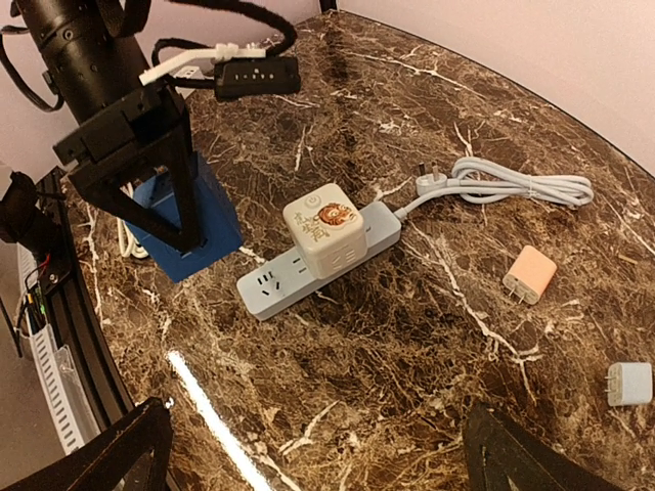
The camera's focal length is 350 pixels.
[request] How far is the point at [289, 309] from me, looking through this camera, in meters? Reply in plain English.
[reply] Seen from the camera, the point at [289, 309] lies at a depth of 0.349 m.
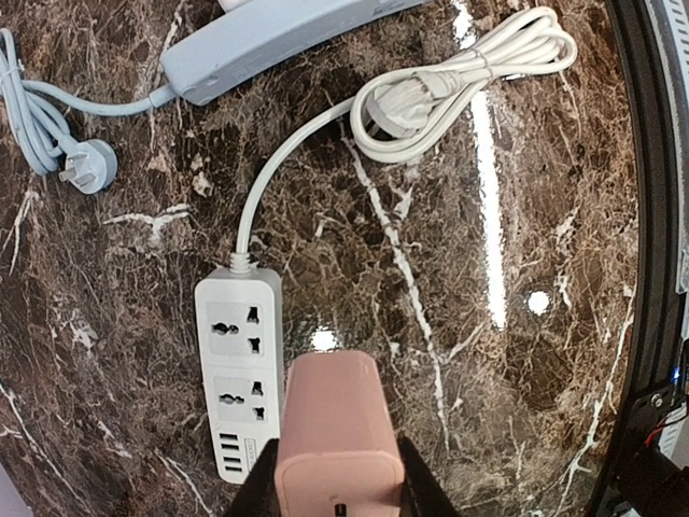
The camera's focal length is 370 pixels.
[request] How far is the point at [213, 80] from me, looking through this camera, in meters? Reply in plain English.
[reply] Seen from the camera, the point at [213, 80] lies at a depth of 0.178 m.
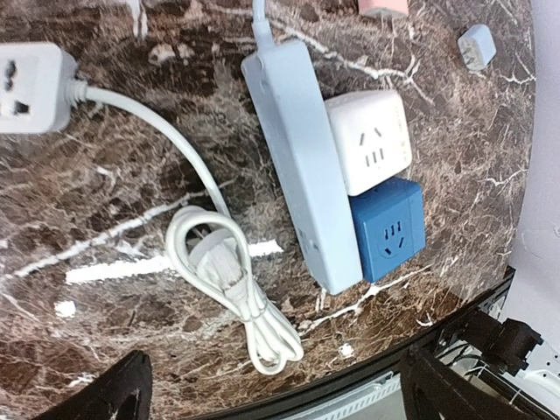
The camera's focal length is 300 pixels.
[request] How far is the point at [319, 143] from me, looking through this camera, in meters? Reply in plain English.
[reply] Seen from the camera, the point at [319, 143] lies at a depth of 0.167 m.
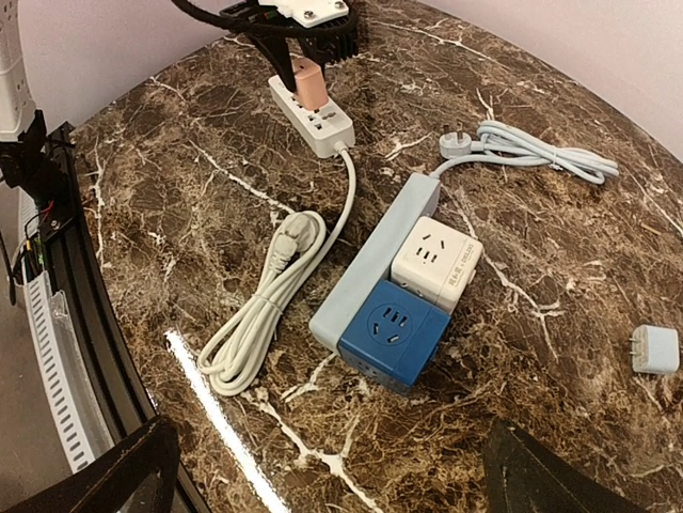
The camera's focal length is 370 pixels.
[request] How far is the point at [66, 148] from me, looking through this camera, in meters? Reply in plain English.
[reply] Seen from the camera, the point at [66, 148] lies at a depth of 0.511 m.
